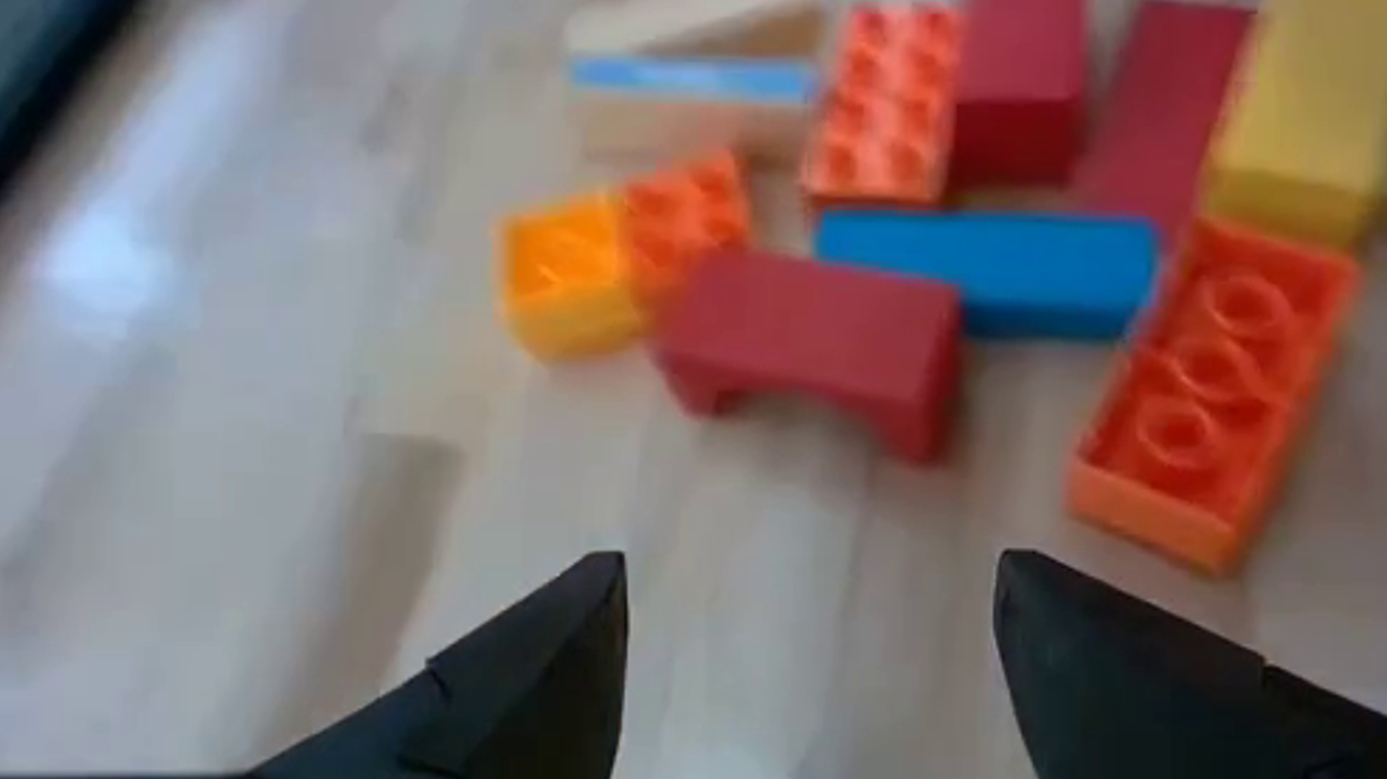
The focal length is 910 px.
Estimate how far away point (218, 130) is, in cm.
31.7
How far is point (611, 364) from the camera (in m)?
0.232
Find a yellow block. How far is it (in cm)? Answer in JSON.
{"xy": [1301, 158], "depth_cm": 18.0}
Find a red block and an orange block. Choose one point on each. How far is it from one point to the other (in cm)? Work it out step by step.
Red block: pixel (1019, 82), depth ~ 20.7 cm
Orange block: pixel (1183, 454), depth ~ 17.0 cm
Offset across the image ~ 8.6 cm
Depth offset = 20.7 - 17.0 = 3.7 cm
Distance = sqrt(offset across the image**2 + depth offset**2) = sqrt(8.6**2 + 3.7**2) = 9.4 cm
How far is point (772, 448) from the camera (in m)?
0.210
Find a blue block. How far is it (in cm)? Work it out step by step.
Position in the image: (1050, 274)
Edge pixels: (983, 336), (987, 215)
Apparent size = sqrt((987 - 983)**2 + (336 - 215)**2) = 121 px
Real size ~ 2.8 cm
Depth = focal length * real size / apparent size = 910 * 2.8 / 121 = 21.1 cm
